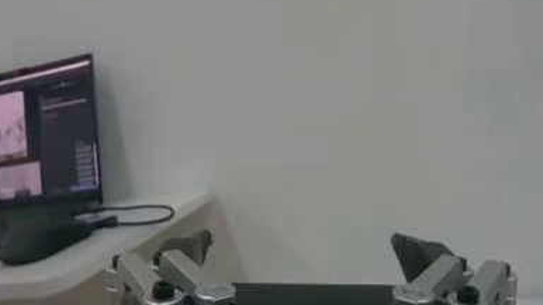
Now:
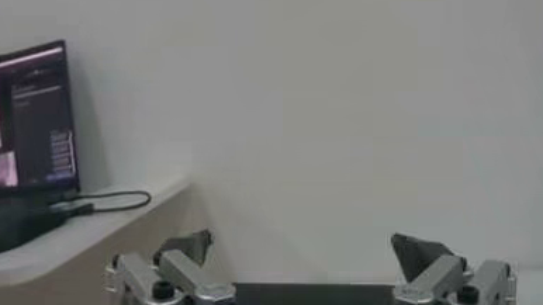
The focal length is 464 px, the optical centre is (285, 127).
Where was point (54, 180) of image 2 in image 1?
[77, 191]
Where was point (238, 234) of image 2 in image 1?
[257, 249]
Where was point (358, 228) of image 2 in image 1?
[377, 247]
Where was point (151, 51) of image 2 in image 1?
[175, 66]
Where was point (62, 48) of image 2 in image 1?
[89, 61]
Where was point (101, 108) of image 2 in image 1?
[125, 121]
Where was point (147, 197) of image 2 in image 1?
[170, 211]
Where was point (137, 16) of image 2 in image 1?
[162, 31]
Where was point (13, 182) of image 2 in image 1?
[38, 191]
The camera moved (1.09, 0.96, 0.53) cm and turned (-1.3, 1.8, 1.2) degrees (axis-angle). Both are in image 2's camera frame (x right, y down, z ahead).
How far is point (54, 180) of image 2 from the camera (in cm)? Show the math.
Same point in image 1: (77, 191)
Lens distortion: small
With the camera's turn undone = (77, 191) rotated by (1.3, -1.8, -1.2) degrees = (61, 186)
Parallax in x = 61 - 54 = 7 px, too small to triangulate
Depth ~ 76.9 cm
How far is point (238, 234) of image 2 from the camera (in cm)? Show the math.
Same point in image 1: (257, 249)
Lens distortion: small
With the camera's turn undone = (257, 249) rotated by (1.3, -1.8, -1.2) degrees = (245, 239)
Parallax in x = 245 - 238 = 7 px, too small to triangulate
Depth ~ 74.5 cm
